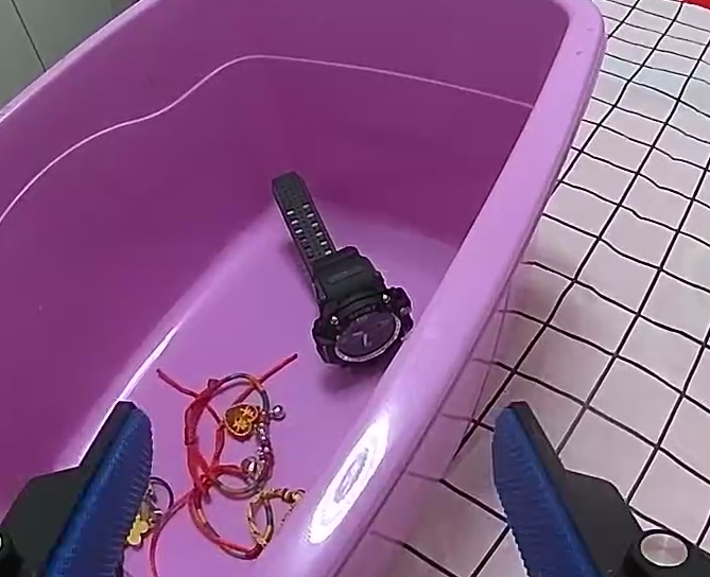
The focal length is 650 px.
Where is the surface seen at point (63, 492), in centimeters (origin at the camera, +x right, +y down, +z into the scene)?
(-4.6, 3.3, 9.3)

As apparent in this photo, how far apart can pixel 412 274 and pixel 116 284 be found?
185 mm

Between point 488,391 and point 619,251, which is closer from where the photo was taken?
point 488,391

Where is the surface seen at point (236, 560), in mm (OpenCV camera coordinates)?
(-60, 142, 315)

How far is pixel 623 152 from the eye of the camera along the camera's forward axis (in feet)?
1.523

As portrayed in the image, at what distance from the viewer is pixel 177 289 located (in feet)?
1.369

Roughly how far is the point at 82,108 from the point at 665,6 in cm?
60.1

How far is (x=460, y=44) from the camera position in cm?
31.8

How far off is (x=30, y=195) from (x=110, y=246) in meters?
0.066

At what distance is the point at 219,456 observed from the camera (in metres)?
0.351

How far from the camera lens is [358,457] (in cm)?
14.8

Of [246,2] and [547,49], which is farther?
[246,2]

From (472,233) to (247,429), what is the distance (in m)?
0.216

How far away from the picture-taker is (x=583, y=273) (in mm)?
399

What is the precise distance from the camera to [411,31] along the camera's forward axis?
32.8cm

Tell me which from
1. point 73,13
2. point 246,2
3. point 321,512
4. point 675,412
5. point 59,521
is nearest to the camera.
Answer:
point 59,521

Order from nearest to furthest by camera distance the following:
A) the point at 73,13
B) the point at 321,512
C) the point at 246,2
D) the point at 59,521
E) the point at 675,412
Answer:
1. the point at 59,521
2. the point at 321,512
3. the point at 675,412
4. the point at 246,2
5. the point at 73,13

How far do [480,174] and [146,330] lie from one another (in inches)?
8.96

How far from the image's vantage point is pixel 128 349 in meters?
0.393

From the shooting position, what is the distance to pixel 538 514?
9.9 centimetres

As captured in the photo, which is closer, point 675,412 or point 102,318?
point 675,412

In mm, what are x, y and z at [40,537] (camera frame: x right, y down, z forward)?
(-45, 37, 83)

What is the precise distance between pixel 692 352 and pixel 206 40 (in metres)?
0.350
